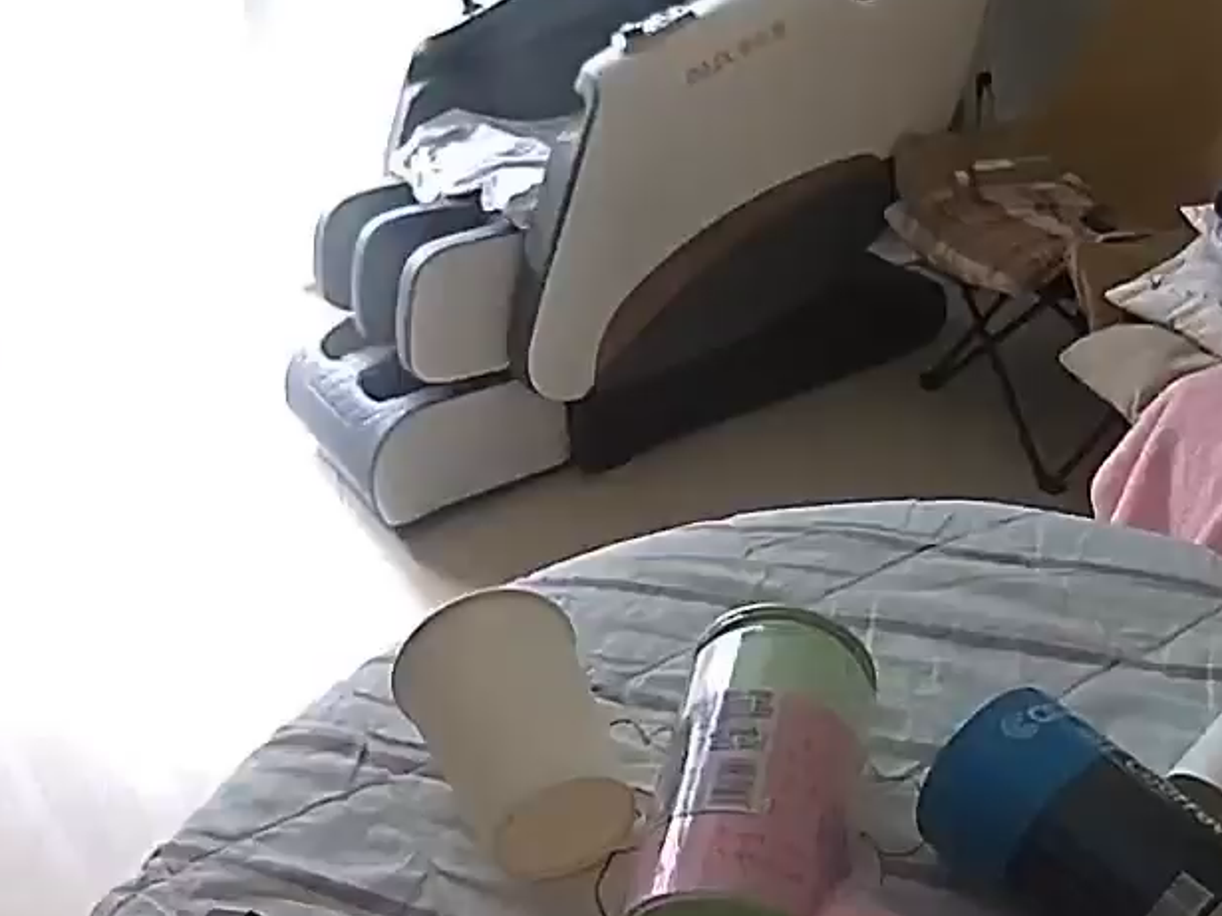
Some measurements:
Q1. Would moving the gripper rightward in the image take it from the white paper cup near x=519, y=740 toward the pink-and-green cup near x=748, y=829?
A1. yes

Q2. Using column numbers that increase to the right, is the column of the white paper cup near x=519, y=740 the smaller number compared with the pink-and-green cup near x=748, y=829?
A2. yes

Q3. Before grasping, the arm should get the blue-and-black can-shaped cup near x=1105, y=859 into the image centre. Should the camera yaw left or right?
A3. right

